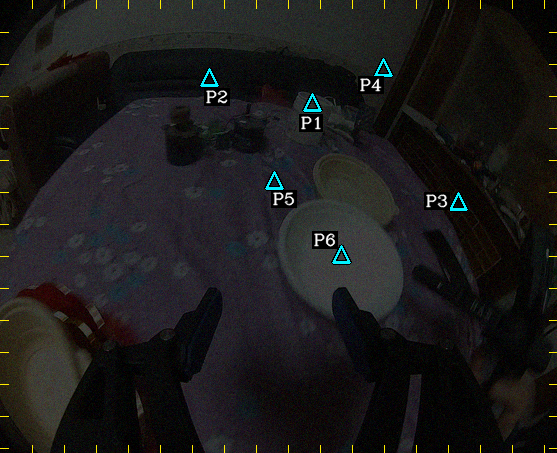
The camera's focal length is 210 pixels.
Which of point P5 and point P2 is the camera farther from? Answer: point P2
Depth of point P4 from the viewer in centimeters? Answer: roughly 121.8 centimetres
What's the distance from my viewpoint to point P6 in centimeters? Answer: roughly 25.0 centimetres
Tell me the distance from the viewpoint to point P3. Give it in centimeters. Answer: roughly 75.8 centimetres
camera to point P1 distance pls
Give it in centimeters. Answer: roughly 38.1 centimetres
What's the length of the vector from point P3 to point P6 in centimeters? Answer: roughly 96.5 centimetres
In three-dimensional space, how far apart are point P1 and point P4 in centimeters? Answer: roughly 162.7 centimetres
